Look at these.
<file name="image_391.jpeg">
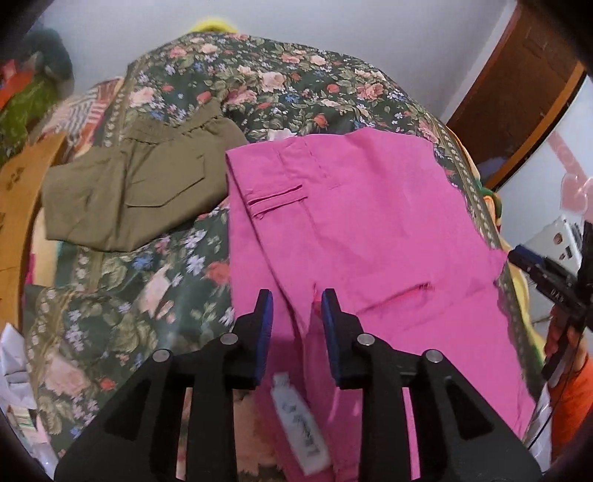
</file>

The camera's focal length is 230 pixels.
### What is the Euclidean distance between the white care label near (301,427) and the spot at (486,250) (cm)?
30.9cm

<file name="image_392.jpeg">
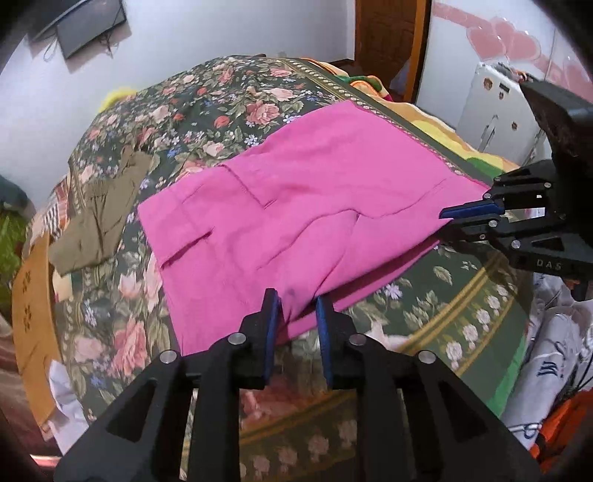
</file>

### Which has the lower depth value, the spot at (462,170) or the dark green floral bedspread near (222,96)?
the spot at (462,170)

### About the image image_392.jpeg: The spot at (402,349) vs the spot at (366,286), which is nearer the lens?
the spot at (402,349)

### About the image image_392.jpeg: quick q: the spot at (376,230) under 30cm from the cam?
yes

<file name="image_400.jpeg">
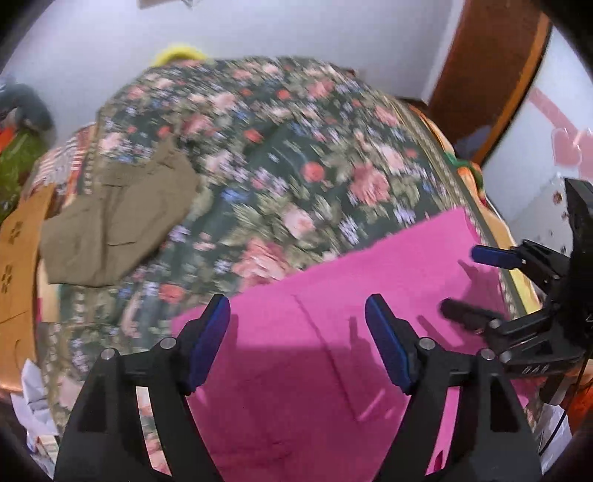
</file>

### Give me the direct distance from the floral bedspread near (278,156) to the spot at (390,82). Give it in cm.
195.8cm

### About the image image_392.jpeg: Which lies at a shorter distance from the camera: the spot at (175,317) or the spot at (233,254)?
the spot at (175,317)

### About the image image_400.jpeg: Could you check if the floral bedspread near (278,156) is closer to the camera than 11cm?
no

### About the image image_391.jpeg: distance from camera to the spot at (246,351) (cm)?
7.5cm

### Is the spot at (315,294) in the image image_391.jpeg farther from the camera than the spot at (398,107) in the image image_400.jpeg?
no

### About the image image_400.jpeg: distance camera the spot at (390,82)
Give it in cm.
150.9cm

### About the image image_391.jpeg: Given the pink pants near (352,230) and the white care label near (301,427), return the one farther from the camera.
the pink pants

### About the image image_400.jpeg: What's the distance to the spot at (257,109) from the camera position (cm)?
38.4cm

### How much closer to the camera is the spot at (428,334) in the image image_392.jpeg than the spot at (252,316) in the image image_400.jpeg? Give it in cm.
4.5cm

